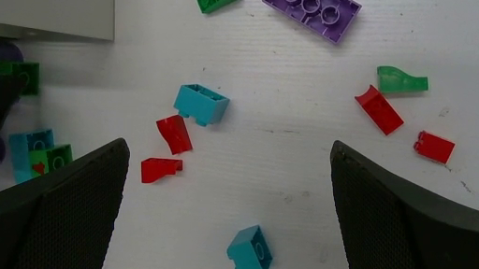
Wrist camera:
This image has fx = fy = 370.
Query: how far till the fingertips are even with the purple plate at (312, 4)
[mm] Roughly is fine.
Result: 146 mm
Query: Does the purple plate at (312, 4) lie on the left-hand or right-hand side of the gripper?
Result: right
